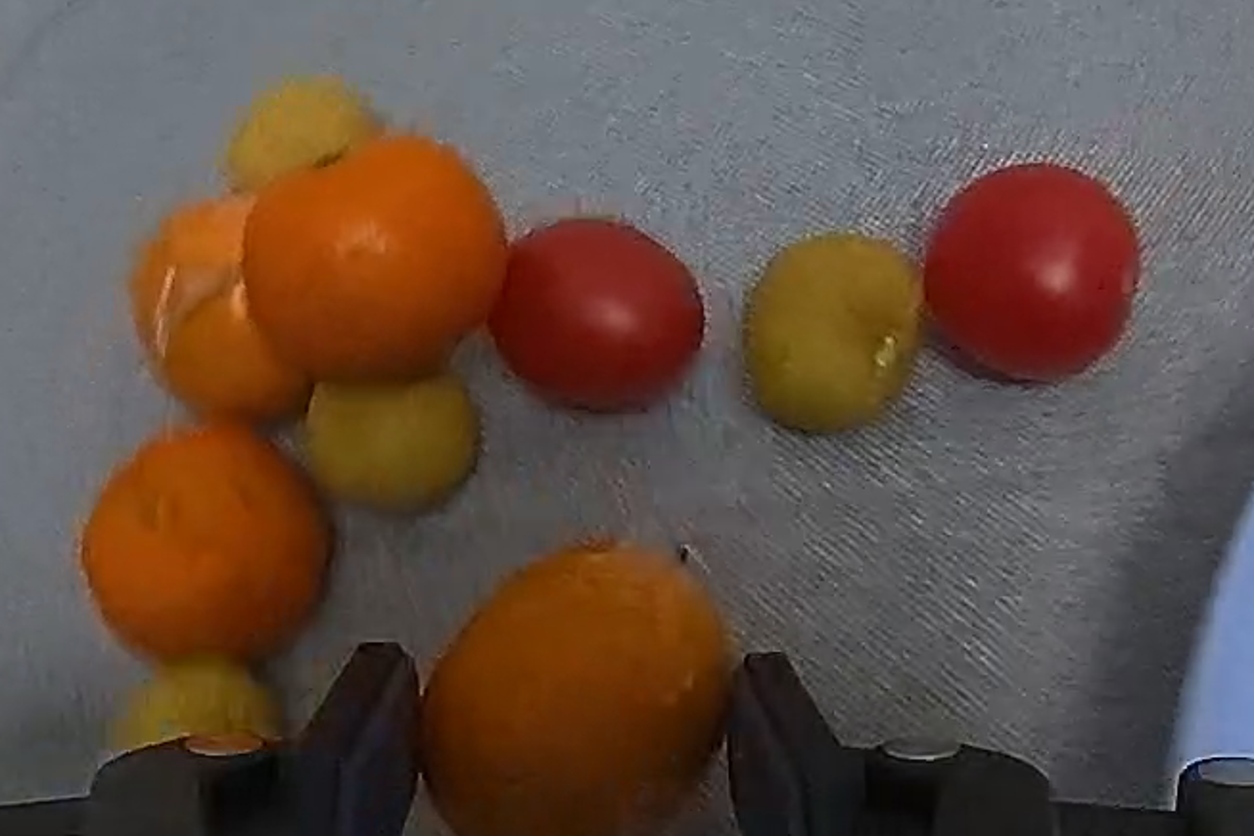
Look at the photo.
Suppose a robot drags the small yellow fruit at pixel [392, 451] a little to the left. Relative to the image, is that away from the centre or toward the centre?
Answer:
away from the centre
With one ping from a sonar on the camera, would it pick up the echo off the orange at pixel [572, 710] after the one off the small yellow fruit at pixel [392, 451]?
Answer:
no
